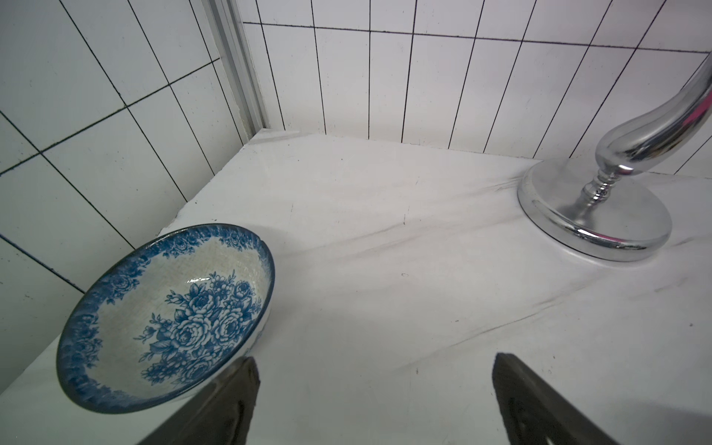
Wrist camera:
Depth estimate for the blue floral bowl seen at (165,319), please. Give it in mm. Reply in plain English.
Looking through the camera, the blue floral bowl seen at (165,319) is about 190 mm away.
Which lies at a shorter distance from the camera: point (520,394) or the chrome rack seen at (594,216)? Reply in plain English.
Measured from the camera, the closer of point (520,394) and the chrome rack seen at (594,216) is point (520,394).
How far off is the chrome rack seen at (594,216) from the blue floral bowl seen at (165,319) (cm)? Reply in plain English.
The chrome rack seen at (594,216) lies at a distance from the blue floral bowl seen at (165,319) of about 40.0 cm.
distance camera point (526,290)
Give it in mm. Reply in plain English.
From the viewpoint of this photo, point (526,290) is 221 mm away.
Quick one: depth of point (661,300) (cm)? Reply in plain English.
Measured from the camera, point (661,300) is 21.8 cm away.
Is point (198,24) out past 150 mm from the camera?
yep
